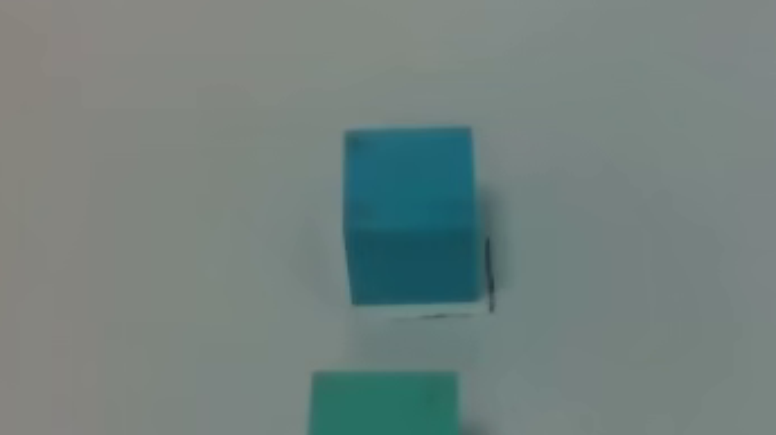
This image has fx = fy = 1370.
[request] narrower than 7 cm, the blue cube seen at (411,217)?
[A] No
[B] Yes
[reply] B
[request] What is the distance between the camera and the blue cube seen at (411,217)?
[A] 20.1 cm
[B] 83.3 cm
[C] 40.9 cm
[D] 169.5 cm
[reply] C
